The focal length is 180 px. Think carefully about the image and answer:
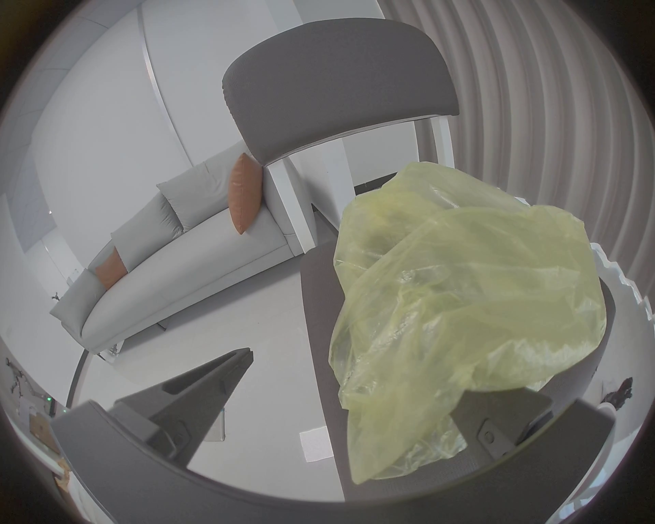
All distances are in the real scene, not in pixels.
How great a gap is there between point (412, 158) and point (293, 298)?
5.961 ft

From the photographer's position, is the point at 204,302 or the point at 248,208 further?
the point at 204,302

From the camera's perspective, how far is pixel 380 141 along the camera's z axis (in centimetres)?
142.2

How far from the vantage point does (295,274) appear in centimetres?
100.3

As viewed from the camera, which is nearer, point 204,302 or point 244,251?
point 244,251

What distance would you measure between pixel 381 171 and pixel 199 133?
5.737 feet

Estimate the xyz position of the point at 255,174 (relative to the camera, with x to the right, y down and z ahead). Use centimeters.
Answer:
(-31.0, -37.7, 67.6)

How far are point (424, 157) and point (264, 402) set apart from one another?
2305mm

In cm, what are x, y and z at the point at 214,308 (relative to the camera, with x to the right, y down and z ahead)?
(-71.0, 28.7, 96.9)

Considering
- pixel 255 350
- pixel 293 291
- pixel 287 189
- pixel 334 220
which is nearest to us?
pixel 287 189

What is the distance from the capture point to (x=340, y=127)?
0.226m

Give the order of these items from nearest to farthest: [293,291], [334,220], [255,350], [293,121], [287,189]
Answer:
1. [293,121]
2. [287,189]
3. [255,350]
4. [293,291]
5. [334,220]

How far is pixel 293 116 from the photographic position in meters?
0.217

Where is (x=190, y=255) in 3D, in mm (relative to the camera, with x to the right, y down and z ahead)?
(-667, -35, 724)

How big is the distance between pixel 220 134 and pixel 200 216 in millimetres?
857

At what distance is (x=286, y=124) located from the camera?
223 millimetres

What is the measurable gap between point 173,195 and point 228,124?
2.724 feet

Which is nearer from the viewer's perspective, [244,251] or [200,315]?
[244,251]

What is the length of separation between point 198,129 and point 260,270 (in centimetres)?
146.4

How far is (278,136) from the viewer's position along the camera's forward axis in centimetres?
23.3

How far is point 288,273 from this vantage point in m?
1.032

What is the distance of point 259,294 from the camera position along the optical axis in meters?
0.960

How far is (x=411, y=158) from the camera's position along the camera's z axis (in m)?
1.592
